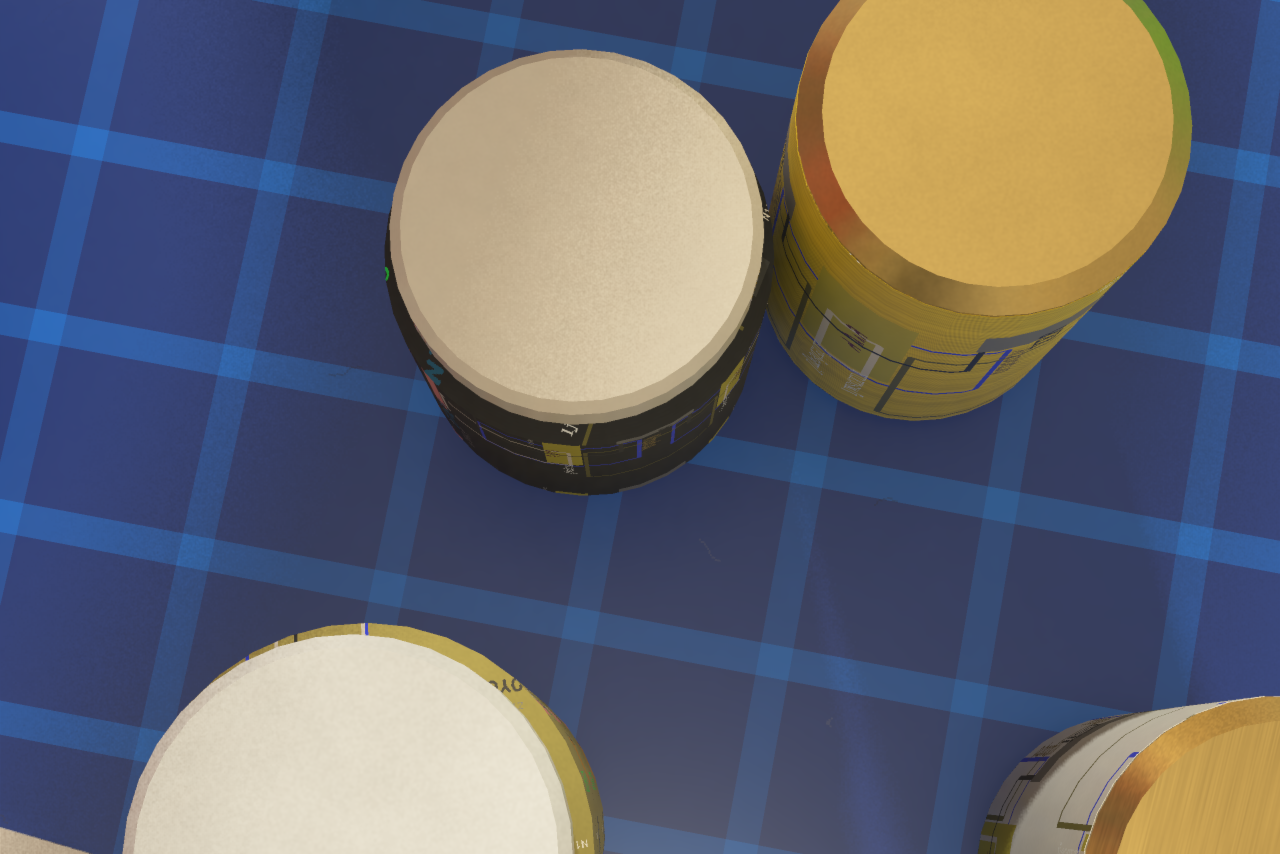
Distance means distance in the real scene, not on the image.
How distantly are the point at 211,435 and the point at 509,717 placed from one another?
0.587ft

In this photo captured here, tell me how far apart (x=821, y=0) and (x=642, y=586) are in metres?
0.135

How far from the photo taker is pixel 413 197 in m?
0.404

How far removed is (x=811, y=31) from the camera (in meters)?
0.512

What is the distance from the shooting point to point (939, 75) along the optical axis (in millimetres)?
385

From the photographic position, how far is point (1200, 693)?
491mm

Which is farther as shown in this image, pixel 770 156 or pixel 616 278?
pixel 770 156

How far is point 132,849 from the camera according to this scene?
13.28 inches

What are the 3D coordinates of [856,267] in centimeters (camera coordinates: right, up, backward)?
(3.6, 2.7, -38.9)

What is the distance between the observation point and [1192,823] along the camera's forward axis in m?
0.367

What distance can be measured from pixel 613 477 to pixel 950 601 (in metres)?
0.081

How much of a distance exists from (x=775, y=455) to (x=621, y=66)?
119 millimetres

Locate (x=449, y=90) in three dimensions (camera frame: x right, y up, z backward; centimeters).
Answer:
(-4.2, 7.4, -51.0)

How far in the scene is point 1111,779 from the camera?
0.376 meters

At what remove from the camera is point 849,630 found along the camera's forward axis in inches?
19.40

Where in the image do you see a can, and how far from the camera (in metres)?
(967, 190), 0.382 metres

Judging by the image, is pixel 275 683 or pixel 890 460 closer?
pixel 275 683

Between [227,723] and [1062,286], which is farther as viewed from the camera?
[1062,286]
